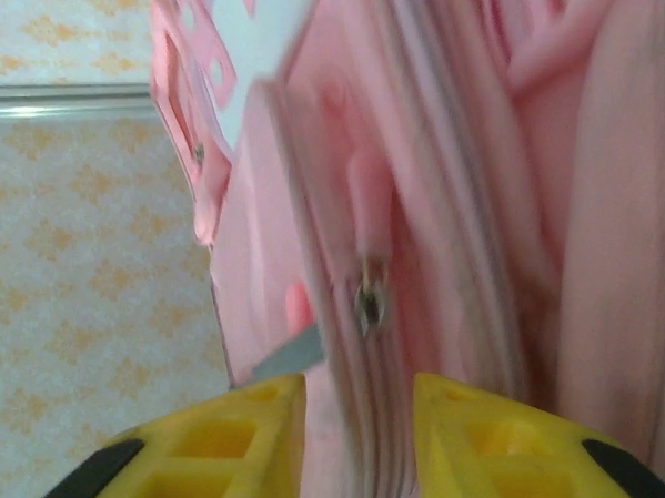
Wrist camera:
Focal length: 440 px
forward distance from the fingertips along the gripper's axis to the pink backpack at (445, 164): 2.2 centimetres
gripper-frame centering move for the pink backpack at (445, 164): right by 1.8 centimetres, up by 4.4 centimetres
